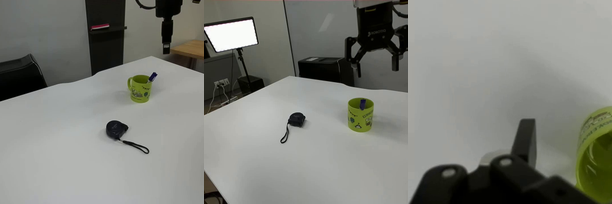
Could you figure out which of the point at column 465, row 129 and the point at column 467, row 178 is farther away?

point at column 465, row 129

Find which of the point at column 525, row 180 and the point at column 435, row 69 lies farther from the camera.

point at column 435, row 69

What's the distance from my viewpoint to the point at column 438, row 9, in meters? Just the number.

0.393

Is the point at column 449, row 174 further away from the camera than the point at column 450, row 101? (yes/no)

No

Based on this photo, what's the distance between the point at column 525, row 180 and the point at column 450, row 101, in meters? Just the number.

0.320

